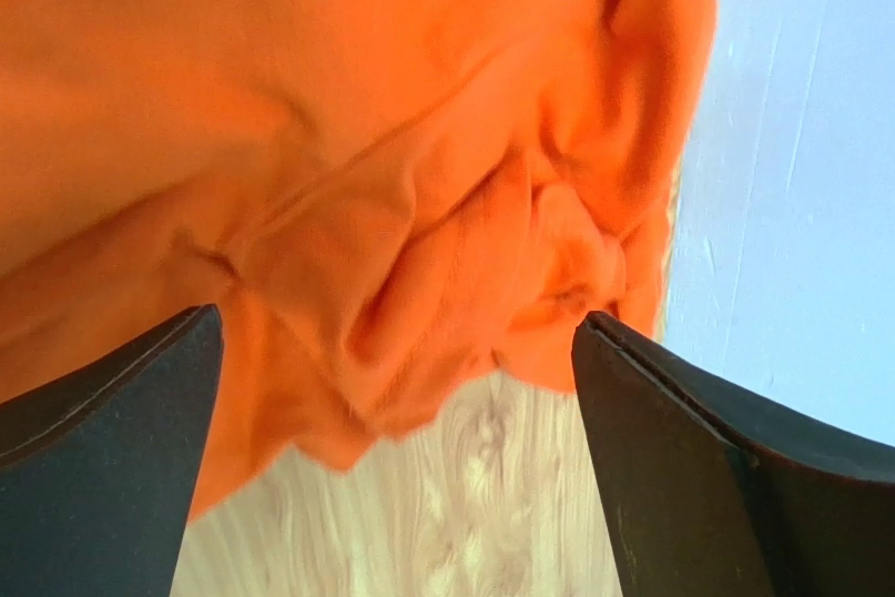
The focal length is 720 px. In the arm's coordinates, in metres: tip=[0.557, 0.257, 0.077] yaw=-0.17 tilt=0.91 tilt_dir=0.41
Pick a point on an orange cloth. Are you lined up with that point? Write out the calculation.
Orange cloth: pixel (119, 87)
Where the gripper would land if it went straight down: (244, 252)
Gap right in the picture ≈ -0.026 m
Gap up in the picture ≈ 0.047 m
Picture right, in the arm's axes = (cos(yaw), sin(yaw)) = (cos(-0.17), sin(-0.17)) = (0.986, -0.169)
Picture up, in the arm's axes = (-sin(yaw), cos(yaw)) = (0.169, 0.986)
Move = gap right · picture right + gap up · picture up = -0.026 · (0.986, -0.169) + 0.047 · (0.169, 0.986) = (-0.018, 0.051) m
Target = tip + move = (0.557, 0.257) + (-0.018, 0.051) = (0.539, 0.308) m
Length of the move = √((-0.018)² + 0.051²) = 0.054 m
Lined up (within 0.02 m)? 0.054 ≥ 0.02, so no
